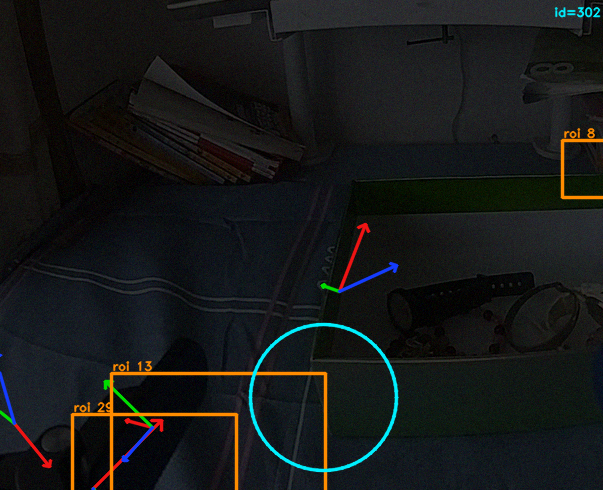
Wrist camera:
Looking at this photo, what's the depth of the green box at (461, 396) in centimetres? 23.6
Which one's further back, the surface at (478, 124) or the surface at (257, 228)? surface at (478, 124)
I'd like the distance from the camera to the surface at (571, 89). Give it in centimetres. 34.5
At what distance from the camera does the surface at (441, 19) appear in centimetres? 31.3
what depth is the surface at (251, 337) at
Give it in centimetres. 36.7
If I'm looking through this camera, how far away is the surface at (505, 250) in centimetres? 39.8
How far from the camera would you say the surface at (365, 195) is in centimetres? 40.2
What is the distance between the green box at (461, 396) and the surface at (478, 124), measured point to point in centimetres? 49.8
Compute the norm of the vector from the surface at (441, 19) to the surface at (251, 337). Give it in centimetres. 28.1
